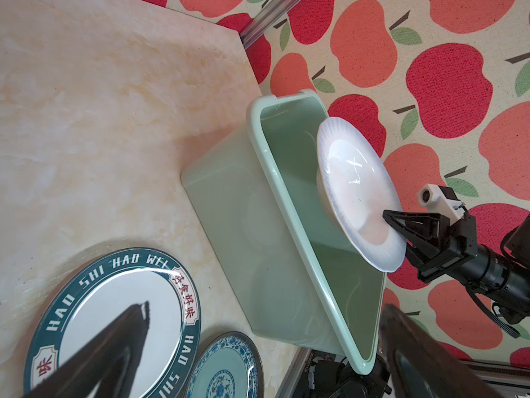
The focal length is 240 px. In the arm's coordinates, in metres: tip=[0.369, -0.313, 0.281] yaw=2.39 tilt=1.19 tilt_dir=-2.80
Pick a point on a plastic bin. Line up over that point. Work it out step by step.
Plastic bin: at (307, 287)
Spot straight below the gripper: (71, 317)
Error right in the image ≈ 0.209 m
Error up in the image ≈ 0.033 m
Image right, in the arm's axes = (cos(yaw), sin(yaw)) = (cos(2.39), sin(2.39)) = (-0.731, 0.683)
Image up, in the arm's axes = (-sin(yaw), cos(yaw)) = (-0.683, -0.731)
Move = error right · image right + error up · image up = 0.209 · (-0.731, 0.683) + 0.033 · (-0.683, -0.731) = (-0.175, 0.119) m
Goal = tip + move = (0.369, -0.313) + (-0.175, 0.119) = (0.194, -0.194) m
Length of the move = √((-0.175)² + 0.119²) = 0.212 m
Lined up already (within 0.02 m)? 0.212 ≥ 0.02, so no
